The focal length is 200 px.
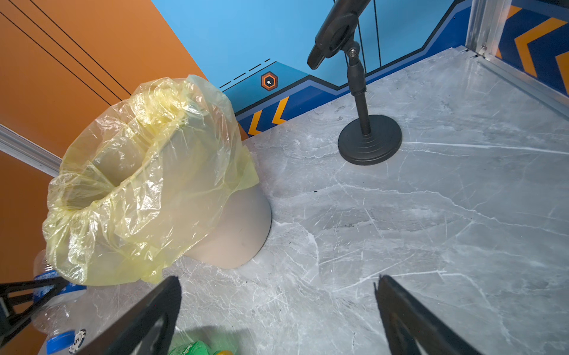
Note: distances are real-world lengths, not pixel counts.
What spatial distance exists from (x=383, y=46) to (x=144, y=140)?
53.1 cm

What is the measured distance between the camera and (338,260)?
0.982ft

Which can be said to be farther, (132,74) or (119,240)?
(132,74)

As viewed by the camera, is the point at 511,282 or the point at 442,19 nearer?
the point at 511,282

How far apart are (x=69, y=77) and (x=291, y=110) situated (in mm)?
552

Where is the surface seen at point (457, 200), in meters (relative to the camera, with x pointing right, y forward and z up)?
(0.247, 0.274, -0.037)

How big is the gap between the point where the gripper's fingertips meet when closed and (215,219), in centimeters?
14.1

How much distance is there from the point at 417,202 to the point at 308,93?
0.36 meters

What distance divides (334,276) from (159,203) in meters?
0.25

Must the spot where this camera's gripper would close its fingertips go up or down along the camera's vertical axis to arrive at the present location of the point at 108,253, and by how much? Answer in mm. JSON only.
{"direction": "down", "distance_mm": 24}

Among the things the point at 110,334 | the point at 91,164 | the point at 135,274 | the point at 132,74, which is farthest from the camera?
the point at 132,74

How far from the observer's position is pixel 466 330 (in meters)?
0.21

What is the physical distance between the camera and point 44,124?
57.5cm

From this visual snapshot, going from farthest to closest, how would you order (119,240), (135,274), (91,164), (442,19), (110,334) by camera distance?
(442,19) → (91,164) → (135,274) → (119,240) → (110,334)

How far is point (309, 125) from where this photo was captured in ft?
1.67

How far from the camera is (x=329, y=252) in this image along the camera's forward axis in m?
0.31

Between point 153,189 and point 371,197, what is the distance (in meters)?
0.31

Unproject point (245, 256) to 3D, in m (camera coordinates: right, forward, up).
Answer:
(-0.057, 0.350, -0.138)

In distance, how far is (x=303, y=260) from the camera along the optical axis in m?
0.32

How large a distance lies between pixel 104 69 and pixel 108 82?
28 millimetres

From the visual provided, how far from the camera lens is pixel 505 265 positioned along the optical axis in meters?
0.22

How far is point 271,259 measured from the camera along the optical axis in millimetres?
349

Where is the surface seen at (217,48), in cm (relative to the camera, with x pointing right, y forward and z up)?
(-13.7, 45.1, 26.2)

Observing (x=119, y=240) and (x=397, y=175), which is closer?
(x=119, y=240)

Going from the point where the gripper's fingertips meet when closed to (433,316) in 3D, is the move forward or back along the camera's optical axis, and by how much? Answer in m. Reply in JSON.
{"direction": "back", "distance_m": 0.028}

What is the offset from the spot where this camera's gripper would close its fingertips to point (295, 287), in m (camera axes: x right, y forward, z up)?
(0.028, 0.211, -0.115)

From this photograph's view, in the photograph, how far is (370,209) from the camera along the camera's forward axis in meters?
0.32
